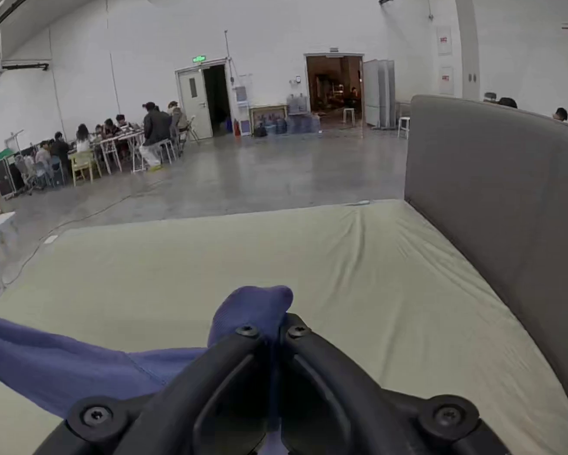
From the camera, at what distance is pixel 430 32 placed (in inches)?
198.76

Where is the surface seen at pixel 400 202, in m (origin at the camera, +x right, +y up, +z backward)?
(0.565, 0.112, -1.108)

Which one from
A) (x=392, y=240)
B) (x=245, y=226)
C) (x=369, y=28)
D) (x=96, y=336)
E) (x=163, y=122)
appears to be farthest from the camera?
(x=369, y=28)

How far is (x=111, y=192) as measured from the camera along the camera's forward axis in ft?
11.073

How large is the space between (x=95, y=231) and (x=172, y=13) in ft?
22.474

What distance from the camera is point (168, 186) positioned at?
131.53 inches

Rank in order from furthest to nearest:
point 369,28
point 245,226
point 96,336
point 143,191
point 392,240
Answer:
point 369,28, point 143,191, point 245,226, point 392,240, point 96,336

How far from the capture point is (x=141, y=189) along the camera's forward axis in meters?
3.348

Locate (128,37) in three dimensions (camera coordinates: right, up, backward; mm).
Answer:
(-4297, 5231, -4499)

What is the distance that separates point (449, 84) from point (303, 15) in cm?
456.4

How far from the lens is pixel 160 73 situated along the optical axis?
522.9cm

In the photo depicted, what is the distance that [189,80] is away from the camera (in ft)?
18.040

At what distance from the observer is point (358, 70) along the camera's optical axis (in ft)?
19.874

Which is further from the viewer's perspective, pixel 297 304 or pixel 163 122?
pixel 163 122

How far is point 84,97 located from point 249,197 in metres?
7.000

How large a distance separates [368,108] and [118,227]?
262.59 inches

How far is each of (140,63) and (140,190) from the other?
460.6 cm

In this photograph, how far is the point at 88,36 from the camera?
4160 millimetres

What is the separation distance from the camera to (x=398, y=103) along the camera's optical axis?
18.001 ft

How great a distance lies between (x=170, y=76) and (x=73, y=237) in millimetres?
6213

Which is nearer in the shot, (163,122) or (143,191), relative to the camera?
(143,191)

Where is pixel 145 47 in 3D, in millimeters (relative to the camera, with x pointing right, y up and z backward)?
(-3732, 4868, -4768)

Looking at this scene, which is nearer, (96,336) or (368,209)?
(96,336)
